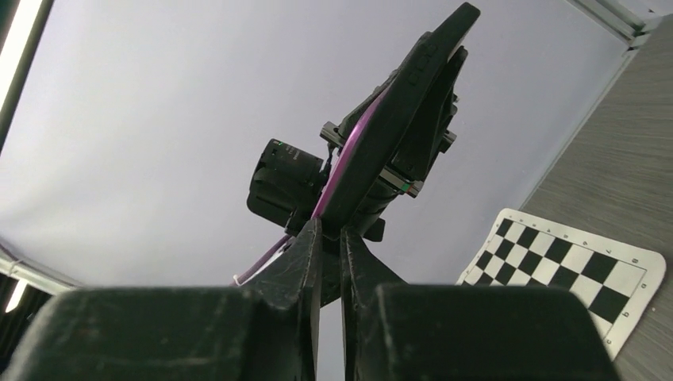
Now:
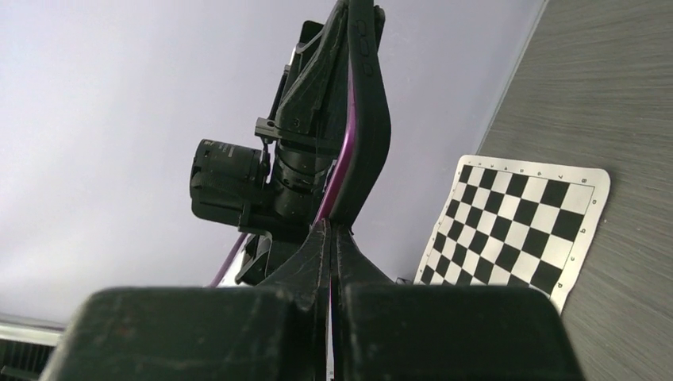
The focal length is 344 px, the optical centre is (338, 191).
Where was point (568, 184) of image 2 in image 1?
[616, 261]
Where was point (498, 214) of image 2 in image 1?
[531, 276]
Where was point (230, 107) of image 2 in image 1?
[286, 118]
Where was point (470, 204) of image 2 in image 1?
[503, 259]
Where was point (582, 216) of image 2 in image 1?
[626, 298]
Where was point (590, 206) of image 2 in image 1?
[638, 290]
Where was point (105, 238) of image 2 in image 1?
[146, 216]
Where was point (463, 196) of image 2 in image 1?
[497, 249]
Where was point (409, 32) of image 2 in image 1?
[473, 77]
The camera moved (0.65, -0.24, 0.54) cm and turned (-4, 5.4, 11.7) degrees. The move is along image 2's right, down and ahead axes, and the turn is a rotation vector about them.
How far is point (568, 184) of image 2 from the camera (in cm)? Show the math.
In image 1: (616, 261)
Lens distortion: small
Without the rotation = (616, 261) rotated by (4, -5.4, -11.7) degrees = (570, 182)
Parallax in x = 570 - 568 = 2 px, too small to triangulate
Estimated depth ≈ 46.0 cm
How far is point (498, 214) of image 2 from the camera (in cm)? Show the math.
In image 1: (531, 276)
Lens distortion: small
Without the rotation = (531, 276) rotated by (4, -5.4, -11.7) degrees = (499, 213)
Parallax in x = 499 - 498 = 1 px, too small to triangulate
Estimated depth ≈ 56.9 cm
